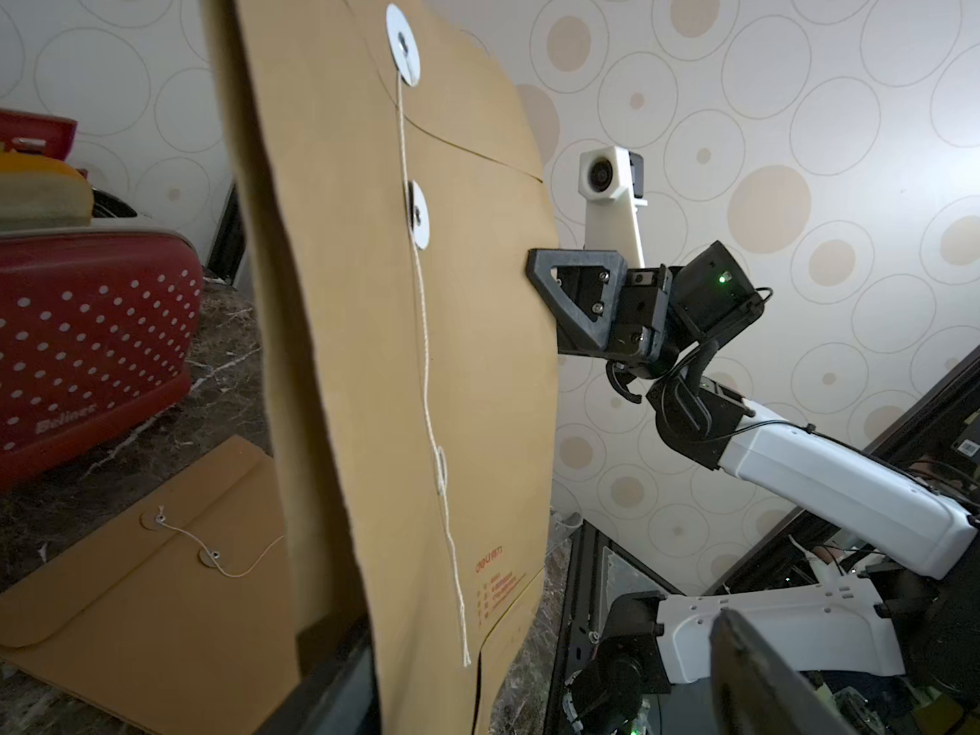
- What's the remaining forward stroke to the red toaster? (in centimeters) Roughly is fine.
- Something like 23cm.
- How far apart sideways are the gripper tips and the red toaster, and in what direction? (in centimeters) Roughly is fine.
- Around 34cm left.
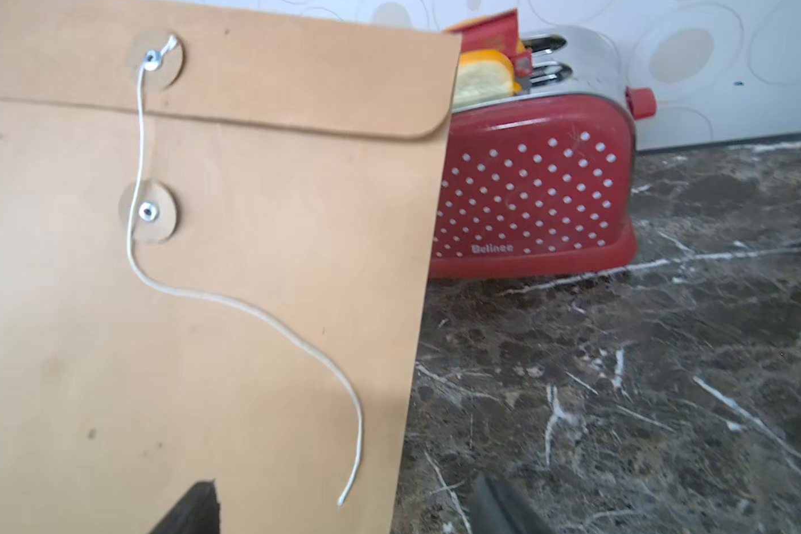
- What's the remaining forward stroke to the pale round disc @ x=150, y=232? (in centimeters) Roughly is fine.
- Something like 9cm.
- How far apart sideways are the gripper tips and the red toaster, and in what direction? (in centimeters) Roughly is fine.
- Around 17cm right.
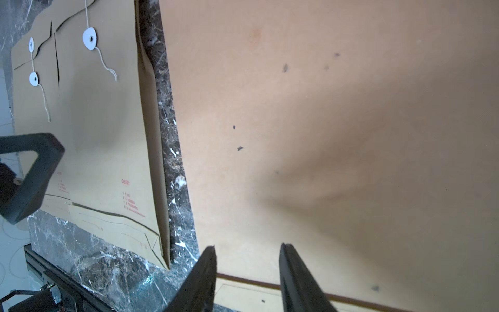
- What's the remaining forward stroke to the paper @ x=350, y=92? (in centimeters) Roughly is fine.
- Something like 4cm.
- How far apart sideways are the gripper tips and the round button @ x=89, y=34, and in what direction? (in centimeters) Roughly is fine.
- Around 20cm left.
